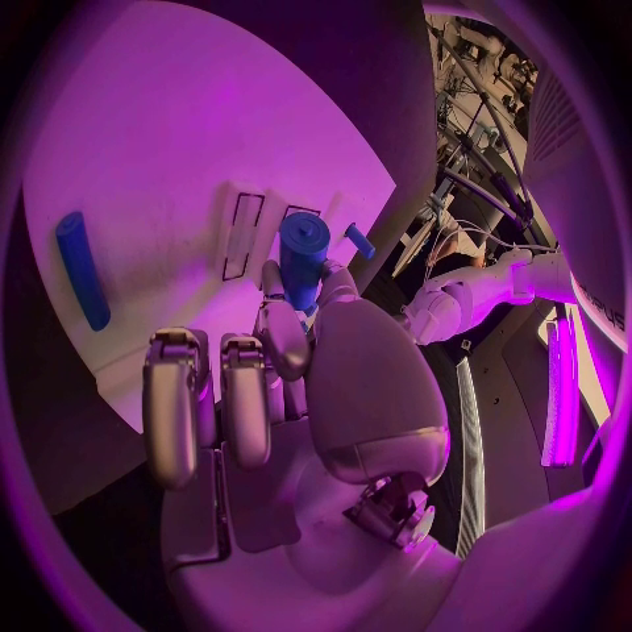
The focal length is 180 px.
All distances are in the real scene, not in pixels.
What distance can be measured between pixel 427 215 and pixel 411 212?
118.6 centimetres

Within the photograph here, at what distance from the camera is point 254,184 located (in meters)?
0.100

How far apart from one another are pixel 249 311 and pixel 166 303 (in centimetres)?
9.9

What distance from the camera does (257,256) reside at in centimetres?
12.9

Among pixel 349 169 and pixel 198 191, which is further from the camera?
pixel 349 169

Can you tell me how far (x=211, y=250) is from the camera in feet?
0.354

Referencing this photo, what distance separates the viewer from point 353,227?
0.718 ft

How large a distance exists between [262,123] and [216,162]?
0.104 ft

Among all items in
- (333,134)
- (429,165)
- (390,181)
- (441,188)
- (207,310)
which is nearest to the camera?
(333,134)

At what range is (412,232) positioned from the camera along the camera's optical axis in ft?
4.769

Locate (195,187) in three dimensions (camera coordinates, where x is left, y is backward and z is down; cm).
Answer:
(6.2, -7.3, -5.5)

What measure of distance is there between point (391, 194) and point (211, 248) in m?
0.304

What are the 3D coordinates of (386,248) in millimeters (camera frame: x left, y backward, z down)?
(-244, -528, -174)

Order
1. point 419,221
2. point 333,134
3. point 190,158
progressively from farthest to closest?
1. point 419,221
2. point 333,134
3. point 190,158

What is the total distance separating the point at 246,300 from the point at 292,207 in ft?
0.320

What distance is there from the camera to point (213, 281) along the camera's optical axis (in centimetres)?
12.7

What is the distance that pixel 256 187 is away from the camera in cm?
10.0

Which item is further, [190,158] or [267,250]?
[267,250]

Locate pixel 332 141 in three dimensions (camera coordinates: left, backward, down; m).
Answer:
(-0.017, -0.116, -0.112)

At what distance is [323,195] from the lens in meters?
0.154

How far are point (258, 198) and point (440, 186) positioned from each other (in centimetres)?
142.7

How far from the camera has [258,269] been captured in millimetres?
139

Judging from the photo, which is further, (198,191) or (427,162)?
(427,162)
